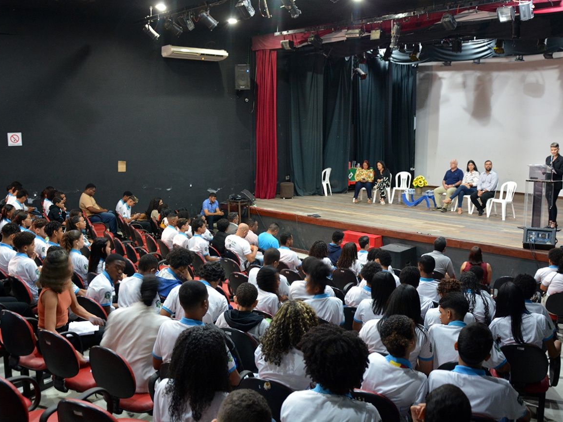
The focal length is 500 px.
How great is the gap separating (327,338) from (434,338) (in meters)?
1.32

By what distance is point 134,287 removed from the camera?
3.77m

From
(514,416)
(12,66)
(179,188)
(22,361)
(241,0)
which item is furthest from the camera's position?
(179,188)

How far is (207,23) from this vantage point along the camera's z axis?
8.79 meters

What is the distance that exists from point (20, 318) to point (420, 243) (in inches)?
239

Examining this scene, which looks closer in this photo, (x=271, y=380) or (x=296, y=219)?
(x=271, y=380)

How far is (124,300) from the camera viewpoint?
3776 millimetres

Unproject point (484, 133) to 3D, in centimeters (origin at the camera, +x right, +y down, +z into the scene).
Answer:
(545, -208, 1337)

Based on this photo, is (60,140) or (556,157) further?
(60,140)

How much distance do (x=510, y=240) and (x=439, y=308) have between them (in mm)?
4765

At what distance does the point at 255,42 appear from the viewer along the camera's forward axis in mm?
11766

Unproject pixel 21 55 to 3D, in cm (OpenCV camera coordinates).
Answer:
(-479, -288, 929)

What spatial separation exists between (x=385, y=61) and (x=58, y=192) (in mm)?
9229

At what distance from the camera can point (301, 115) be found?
12370mm

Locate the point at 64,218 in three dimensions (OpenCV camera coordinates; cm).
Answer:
(-361, 12, 838)

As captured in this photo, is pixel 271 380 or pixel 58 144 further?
pixel 58 144

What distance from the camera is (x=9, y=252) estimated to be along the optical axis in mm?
4950

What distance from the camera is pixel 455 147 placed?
1397cm

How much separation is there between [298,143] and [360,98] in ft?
9.28

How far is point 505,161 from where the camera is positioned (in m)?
13.1

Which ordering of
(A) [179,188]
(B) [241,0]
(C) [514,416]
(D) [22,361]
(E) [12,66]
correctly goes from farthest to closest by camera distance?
(A) [179,188]
(E) [12,66]
(B) [241,0]
(D) [22,361]
(C) [514,416]

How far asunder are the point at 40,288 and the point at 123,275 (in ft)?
2.64

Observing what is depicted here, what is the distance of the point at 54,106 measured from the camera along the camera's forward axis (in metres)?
9.71
